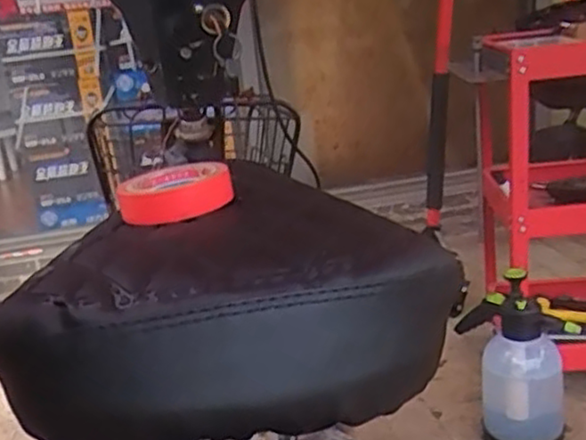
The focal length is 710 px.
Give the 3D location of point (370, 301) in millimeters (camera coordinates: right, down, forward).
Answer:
(30, 31, 271)

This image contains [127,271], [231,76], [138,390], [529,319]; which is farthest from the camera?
[529,319]

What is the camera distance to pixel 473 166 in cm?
225.8

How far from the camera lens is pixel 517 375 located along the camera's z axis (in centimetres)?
127.4

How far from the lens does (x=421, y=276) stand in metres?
0.287

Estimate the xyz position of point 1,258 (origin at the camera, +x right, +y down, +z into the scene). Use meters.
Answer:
(-0.833, 0.111, 2.020)

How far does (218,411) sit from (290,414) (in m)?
0.027

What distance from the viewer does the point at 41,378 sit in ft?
0.886

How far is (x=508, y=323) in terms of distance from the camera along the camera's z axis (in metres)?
1.269

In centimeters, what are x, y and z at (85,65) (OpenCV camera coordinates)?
(-56.6, -42.0, 194.0)

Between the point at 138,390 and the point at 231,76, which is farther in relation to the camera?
the point at 231,76

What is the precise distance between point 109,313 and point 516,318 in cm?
110.0

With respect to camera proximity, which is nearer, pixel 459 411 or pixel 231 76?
pixel 231 76

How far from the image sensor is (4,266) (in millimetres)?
2025

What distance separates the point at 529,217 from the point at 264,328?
1197 millimetres

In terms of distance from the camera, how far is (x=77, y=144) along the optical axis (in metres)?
2.040

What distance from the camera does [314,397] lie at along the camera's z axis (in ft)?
0.853

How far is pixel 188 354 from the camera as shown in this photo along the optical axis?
0.254 metres

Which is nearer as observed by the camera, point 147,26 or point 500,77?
point 147,26

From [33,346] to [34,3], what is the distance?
1.791m

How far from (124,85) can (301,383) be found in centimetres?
184.8

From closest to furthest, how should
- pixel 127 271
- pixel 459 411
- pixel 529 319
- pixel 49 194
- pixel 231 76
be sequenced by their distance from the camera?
pixel 127 271
pixel 231 76
pixel 529 319
pixel 459 411
pixel 49 194

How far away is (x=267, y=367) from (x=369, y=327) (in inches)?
1.67
